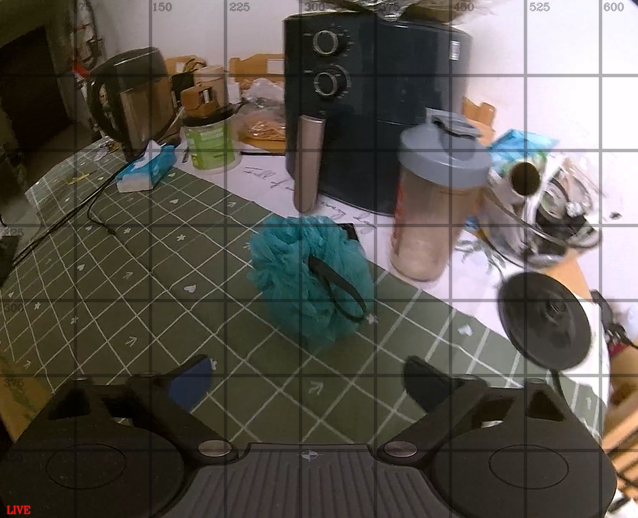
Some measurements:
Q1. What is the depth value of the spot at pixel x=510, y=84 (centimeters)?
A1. 44.7

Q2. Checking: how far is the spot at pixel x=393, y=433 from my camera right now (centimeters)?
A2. 23.3

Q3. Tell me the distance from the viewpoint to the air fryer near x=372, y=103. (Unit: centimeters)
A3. 32.6

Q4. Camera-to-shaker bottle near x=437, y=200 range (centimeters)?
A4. 26.2

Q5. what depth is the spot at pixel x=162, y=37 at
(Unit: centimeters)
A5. 102.1

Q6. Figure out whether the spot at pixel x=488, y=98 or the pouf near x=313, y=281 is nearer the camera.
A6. pouf near x=313, y=281

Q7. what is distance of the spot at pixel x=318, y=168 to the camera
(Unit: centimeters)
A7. 36.6

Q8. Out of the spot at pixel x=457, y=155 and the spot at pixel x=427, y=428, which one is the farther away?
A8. spot at pixel x=457, y=155

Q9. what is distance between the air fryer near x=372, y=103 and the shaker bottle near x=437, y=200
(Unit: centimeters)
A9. 14.7

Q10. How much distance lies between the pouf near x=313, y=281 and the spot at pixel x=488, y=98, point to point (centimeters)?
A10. 53.2

